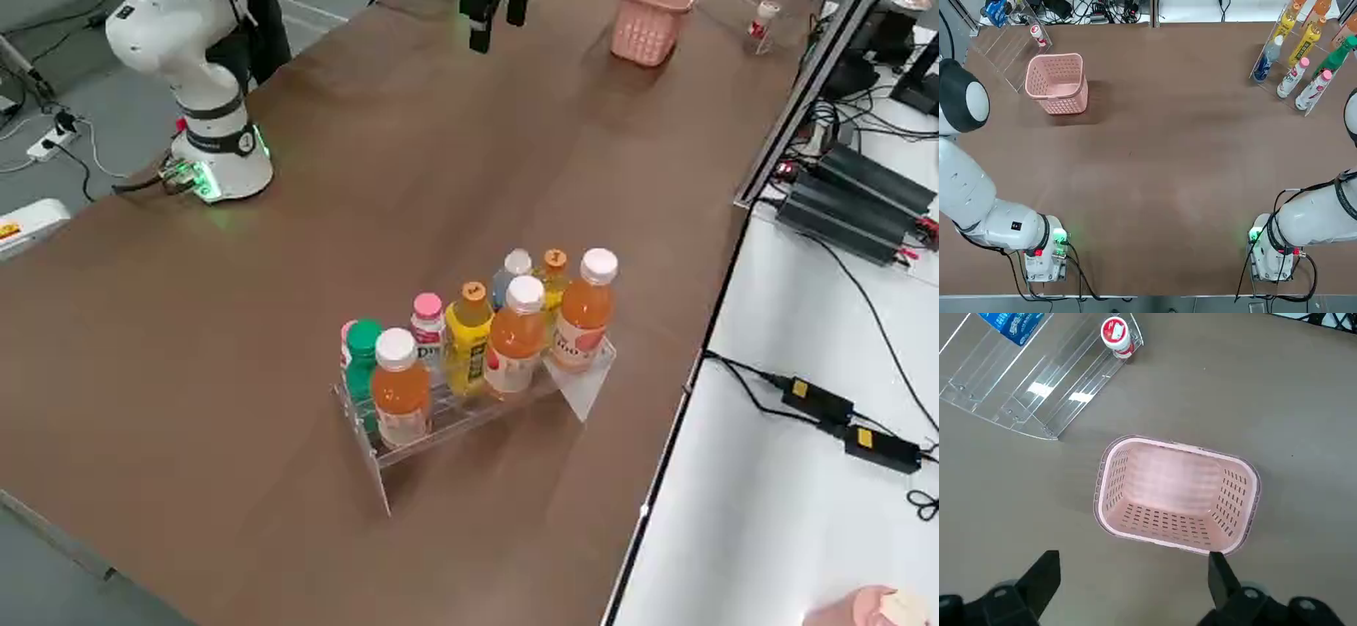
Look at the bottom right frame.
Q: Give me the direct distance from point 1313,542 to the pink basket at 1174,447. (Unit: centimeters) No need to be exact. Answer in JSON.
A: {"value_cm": 49}
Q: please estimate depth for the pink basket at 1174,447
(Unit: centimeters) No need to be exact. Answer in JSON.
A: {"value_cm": 46}
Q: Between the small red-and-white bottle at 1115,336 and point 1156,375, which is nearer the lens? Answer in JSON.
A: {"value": "small red-and-white bottle at 1115,336"}
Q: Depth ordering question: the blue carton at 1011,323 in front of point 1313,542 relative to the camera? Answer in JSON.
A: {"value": true}
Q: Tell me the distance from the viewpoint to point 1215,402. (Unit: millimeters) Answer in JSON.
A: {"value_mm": 611}
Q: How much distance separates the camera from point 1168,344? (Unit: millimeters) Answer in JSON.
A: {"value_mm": 595}
